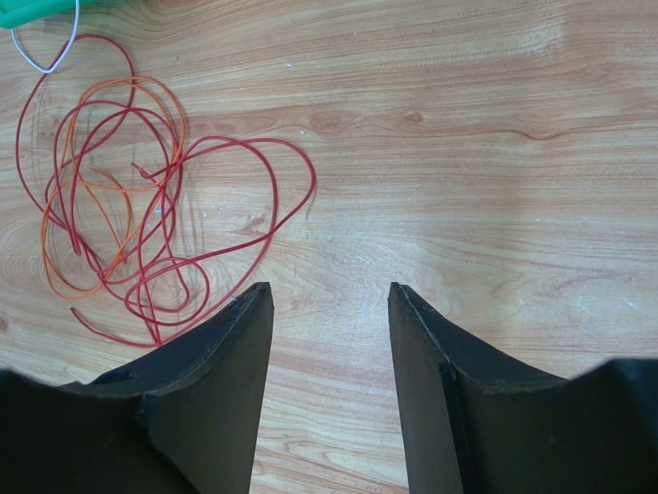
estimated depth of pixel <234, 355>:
9 centimeters.
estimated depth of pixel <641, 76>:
19 centimeters.
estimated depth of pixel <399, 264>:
23 centimeters.
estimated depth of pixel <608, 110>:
19 centimeters.
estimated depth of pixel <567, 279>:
20 centimeters.
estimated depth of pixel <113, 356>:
32 centimeters.
